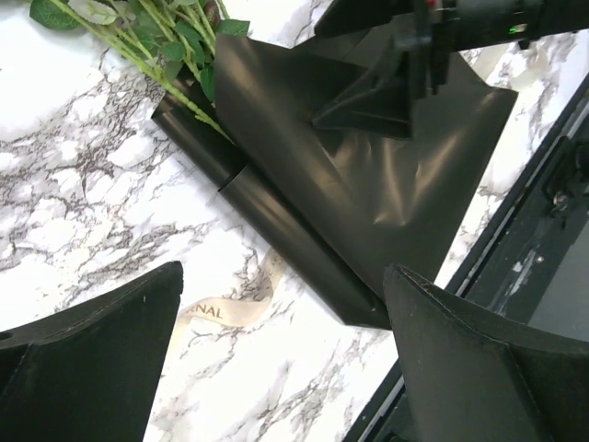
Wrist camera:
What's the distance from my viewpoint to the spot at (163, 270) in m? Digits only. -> 0.136
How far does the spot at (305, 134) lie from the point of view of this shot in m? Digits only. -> 0.299
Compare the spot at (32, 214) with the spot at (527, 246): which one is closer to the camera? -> spot at (32, 214)
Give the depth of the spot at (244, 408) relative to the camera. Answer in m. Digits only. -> 0.357
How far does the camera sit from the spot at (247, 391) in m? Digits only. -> 0.358
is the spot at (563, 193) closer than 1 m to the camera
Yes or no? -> Yes.
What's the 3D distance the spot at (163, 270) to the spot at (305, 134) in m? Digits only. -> 0.196
